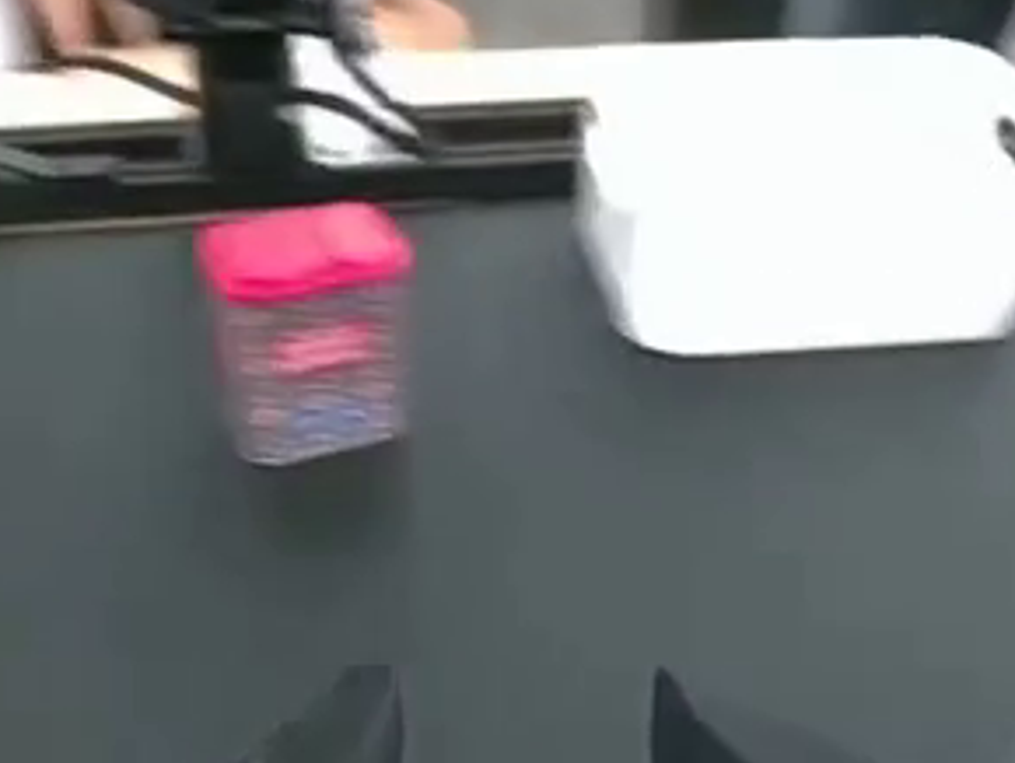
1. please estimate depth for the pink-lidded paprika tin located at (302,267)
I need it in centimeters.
39.1 cm
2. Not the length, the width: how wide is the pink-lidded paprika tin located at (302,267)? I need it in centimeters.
6.5 cm
